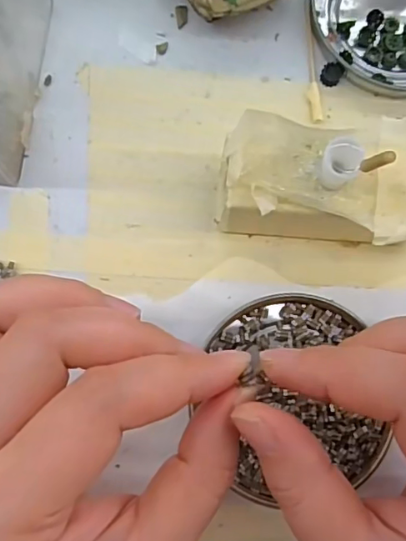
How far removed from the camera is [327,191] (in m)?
0.194

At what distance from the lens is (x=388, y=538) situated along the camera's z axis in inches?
5.53

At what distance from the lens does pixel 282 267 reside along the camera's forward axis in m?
0.220

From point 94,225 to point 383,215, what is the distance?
0.377ft

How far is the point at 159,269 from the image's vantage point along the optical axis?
22.0cm

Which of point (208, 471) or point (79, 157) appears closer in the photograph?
point (208, 471)

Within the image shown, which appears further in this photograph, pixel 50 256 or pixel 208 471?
pixel 50 256

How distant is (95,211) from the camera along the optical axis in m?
0.226

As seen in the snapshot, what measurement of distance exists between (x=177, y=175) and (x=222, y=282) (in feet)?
0.162

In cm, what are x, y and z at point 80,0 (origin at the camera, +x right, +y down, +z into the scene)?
(-5.2, -11.6, 24.4)

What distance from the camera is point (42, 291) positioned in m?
0.153

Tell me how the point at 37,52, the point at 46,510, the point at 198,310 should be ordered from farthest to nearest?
the point at 37,52 → the point at 198,310 → the point at 46,510

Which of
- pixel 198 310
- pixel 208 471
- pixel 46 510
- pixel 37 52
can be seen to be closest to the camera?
pixel 46 510

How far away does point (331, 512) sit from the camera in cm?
13.7

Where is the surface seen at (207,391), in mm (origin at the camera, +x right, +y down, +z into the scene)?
(1, 33, 143)

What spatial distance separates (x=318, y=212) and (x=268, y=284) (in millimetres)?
39

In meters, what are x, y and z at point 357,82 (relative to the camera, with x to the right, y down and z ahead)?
(0.069, -0.083, 0.239)

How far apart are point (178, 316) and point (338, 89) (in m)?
0.123

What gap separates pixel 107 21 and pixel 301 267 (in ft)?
0.446

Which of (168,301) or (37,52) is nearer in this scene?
(168,301)

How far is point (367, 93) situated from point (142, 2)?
0.107 metres

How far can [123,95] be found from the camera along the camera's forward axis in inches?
9.32

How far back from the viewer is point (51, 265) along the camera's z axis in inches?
8.68
